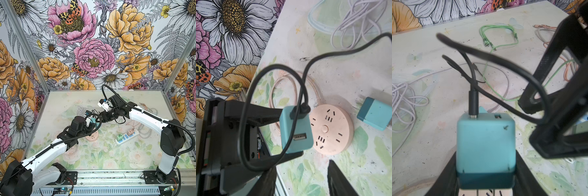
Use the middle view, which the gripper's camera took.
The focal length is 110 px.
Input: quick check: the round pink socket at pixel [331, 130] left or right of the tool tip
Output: Right
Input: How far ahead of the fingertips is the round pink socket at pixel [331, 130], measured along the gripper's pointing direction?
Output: 11.7 cm
